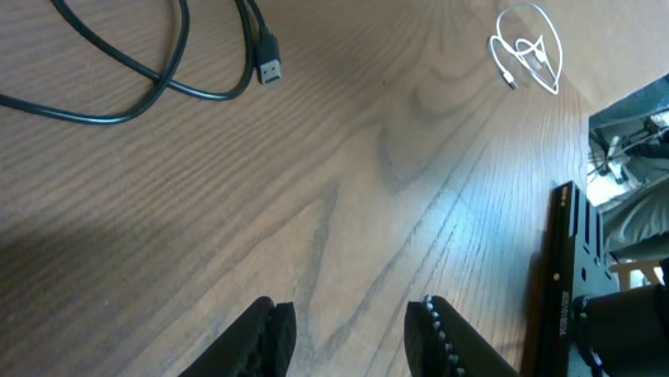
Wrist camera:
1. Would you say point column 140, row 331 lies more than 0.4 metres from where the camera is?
no
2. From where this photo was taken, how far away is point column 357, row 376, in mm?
Depth: 216 millimetres.
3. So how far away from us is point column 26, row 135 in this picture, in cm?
Close to 17.3 centimetres.
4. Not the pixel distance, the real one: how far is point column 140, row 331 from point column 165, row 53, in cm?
They're about 14.7 centimetres apart.
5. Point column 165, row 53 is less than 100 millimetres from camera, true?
no
